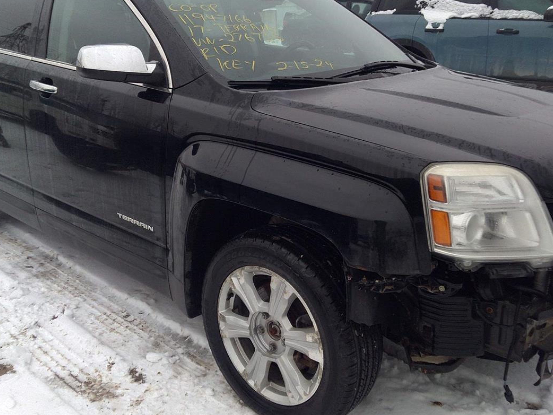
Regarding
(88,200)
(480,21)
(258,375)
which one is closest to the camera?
(258,375)

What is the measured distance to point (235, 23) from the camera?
2.91 meters

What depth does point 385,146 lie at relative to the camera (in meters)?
2.03

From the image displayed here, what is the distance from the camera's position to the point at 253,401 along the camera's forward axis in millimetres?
2560

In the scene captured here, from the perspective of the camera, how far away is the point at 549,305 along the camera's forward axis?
204 cm

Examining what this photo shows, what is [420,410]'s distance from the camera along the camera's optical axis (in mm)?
2597

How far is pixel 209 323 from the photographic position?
2639mm

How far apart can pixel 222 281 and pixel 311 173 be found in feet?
2.29

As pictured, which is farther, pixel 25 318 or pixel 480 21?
pixel 480 21

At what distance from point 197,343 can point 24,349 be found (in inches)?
35.9

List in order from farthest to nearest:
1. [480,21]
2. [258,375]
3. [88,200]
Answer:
[480,21] → [88,200] → [258,375]

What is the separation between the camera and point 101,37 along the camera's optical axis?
9.82 feet

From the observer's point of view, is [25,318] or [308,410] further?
[25,318]

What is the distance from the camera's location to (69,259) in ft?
13.4

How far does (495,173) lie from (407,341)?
733 millimetres

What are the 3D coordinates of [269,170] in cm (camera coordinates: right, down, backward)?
(-3, -14, -223)

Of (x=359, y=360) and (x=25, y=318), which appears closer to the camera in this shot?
(x=359, y=360)

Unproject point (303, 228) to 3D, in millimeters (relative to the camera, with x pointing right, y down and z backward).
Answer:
(109, 83, -2309)

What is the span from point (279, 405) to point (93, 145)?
5.16 feet

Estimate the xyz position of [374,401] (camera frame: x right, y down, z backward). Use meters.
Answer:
(0.45, 0.88, -2.67)

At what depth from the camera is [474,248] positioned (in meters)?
1.92

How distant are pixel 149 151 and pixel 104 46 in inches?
20.2

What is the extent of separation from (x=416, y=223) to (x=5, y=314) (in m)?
2.59
